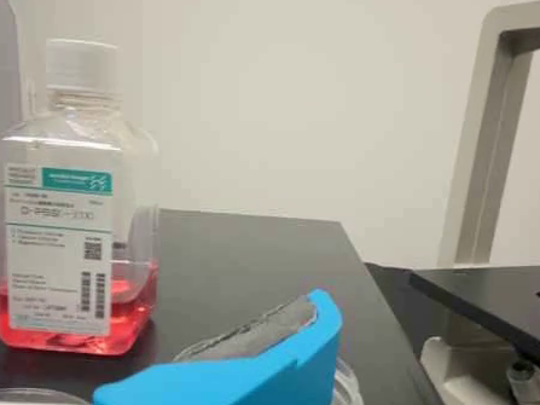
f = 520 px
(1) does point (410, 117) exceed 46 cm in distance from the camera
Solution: yes
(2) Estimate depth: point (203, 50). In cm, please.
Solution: Point (203, 50) sits about 113.6 cm away.
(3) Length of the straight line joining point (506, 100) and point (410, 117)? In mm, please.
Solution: Looks like 695 mm.
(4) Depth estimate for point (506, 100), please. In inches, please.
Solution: Depth: 17.8 in.
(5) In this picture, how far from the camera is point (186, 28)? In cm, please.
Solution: Approximately 112.9 cm.
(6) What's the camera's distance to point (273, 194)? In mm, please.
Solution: About 1183 mm from the camera.
